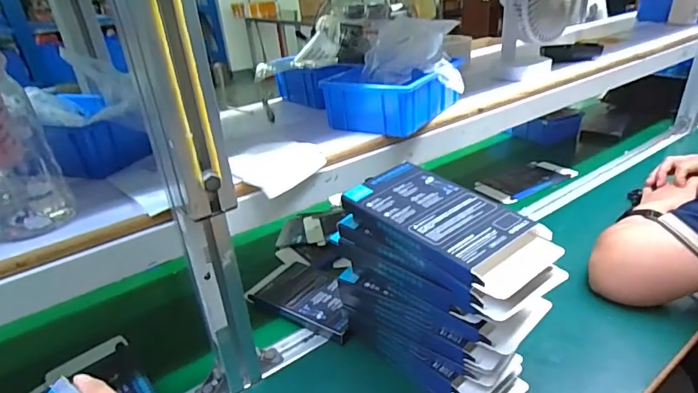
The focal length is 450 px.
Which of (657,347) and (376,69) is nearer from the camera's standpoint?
(657,347)

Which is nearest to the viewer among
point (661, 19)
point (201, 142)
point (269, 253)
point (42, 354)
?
point (201, 142)

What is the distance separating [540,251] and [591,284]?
0.995 ft

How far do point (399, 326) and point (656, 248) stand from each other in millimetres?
355

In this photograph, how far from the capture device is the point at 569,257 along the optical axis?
718 millimetres

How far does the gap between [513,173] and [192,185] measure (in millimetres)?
813

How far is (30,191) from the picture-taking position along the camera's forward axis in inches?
16.76

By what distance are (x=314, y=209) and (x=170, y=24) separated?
1.932ft

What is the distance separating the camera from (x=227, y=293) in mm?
473

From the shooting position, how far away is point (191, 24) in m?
0.334

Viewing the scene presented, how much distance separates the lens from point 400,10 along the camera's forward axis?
2.159 metres

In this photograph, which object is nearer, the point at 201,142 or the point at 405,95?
the point at 201,142

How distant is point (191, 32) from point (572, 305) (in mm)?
573

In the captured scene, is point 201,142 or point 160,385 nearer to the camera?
point 201,142

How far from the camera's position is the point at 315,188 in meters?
0.546

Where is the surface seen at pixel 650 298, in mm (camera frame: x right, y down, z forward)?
(394, 133, 575)

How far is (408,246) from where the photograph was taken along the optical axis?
40.3 cm

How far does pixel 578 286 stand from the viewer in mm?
643

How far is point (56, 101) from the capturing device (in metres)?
0.648

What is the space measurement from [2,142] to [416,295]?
0.397 m

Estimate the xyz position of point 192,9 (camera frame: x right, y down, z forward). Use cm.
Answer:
(-11.0, -13.0, 33.2)

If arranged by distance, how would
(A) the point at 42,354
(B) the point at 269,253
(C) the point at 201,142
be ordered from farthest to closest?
(B) the point at 269,253 > (A) the point at 42,354 > (C) the point at 201,142

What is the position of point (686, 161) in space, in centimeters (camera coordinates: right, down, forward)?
(60.8, -6.2, 80.7)
